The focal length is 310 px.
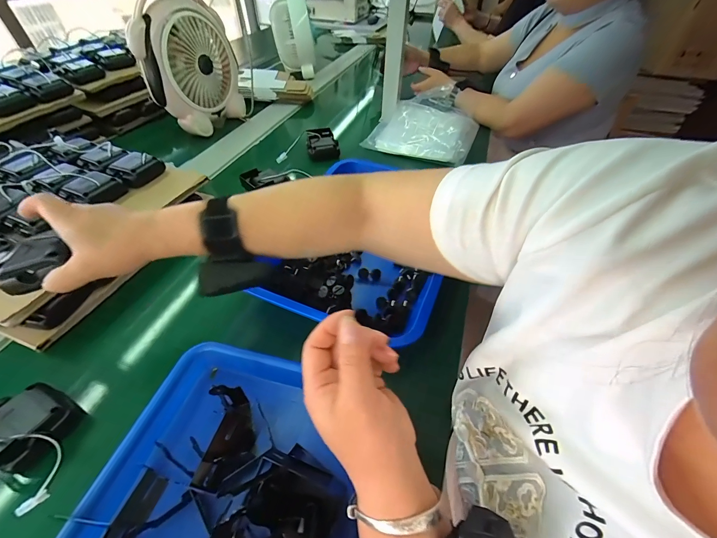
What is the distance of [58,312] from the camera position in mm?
391

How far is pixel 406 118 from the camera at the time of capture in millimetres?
799

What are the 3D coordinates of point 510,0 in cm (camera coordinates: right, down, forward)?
(67.1, -118.6, 136.5)

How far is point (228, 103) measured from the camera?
2.746 ft

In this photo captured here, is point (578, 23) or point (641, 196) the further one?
point (578, 23)

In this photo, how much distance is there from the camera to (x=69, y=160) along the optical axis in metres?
0.558

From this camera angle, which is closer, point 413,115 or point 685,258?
point 685,258

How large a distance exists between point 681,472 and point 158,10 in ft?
3.152

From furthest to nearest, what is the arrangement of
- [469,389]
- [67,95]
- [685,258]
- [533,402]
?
[67,95] > [469,389] > [533,402] > [685,258]

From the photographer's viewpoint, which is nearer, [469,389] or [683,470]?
[683,470]

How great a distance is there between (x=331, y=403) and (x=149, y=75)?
0.812m

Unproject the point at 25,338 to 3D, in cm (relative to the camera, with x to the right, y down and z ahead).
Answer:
(-41.0, 8.5, 38.1)

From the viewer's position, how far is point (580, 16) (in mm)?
681

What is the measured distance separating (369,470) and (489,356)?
0.137 m

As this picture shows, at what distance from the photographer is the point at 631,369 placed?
0.163 meters

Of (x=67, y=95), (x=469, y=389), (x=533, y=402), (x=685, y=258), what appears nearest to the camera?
(x=685, y=258)

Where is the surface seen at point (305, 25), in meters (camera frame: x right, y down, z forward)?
(-0.173, -0.801, 1.018)

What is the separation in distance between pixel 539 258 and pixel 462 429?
16.8 centimetres

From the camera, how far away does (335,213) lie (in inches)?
12.33

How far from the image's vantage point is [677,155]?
161 millimetres

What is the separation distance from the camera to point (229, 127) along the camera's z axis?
2.869 ft

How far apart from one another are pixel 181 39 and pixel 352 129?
43.22 inches

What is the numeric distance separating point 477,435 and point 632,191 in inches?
8.42
